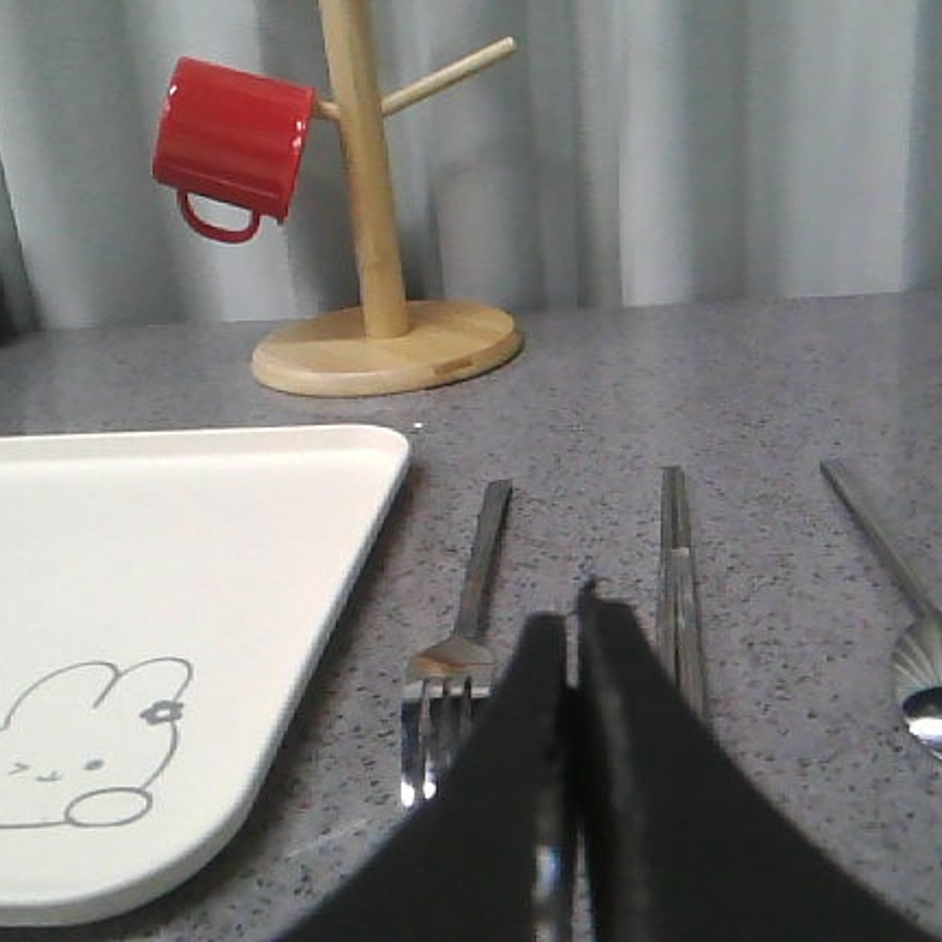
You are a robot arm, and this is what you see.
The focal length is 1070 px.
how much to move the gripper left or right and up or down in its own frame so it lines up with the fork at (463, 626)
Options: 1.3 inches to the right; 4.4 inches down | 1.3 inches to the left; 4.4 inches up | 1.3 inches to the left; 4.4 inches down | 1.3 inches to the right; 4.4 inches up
1.3 inches to the left; 4.4 inches down
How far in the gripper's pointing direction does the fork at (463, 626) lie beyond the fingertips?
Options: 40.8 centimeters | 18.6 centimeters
18.6 centimeters
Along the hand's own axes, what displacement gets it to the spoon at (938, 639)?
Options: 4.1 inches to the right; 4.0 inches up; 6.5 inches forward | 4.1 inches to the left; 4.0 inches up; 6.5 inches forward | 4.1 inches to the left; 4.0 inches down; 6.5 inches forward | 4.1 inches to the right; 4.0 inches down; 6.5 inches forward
4.1 inches to the right; 4.0 inches down; 6.5 inches forward
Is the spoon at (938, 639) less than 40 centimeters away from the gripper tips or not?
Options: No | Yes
Yes
